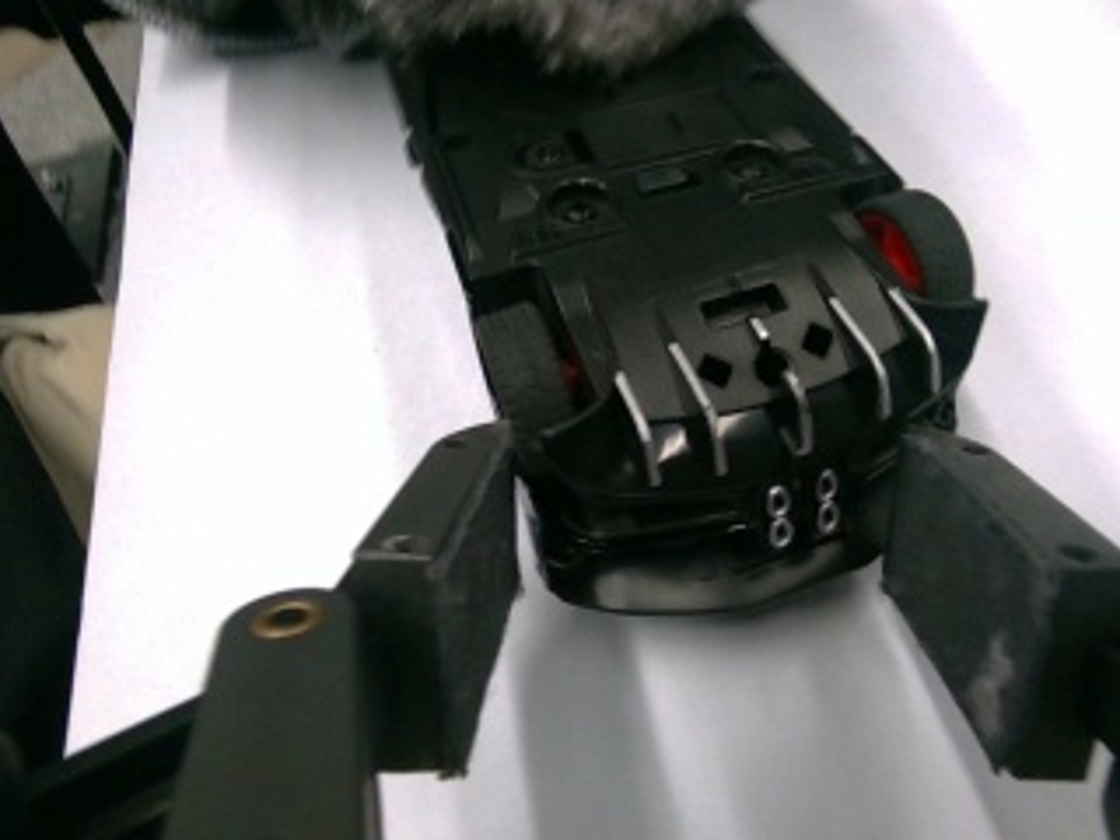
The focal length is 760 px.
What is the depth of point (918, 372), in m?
0.09
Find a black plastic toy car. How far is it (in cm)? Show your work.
Position in the image: (729, 313)
Edges: (485, 362), (949, 216)
Apparent size = √((949 - 485)² + (362 - 216)²) = 486 px
True size ≈ 6.4 cm
Distance from the camera = focal length · true size / apparent size = 760 · 6.4 / 486 = 10.0 cm
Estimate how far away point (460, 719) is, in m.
0.07
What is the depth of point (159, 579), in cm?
12.8
